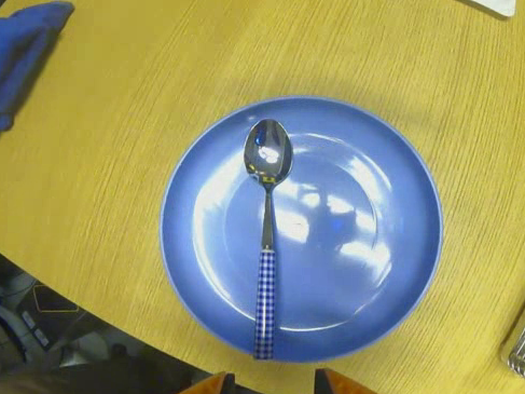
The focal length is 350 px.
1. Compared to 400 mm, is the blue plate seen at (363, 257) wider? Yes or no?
no
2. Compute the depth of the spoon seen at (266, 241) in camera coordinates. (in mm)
251 mm
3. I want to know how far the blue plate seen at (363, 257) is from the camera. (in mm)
253 mm
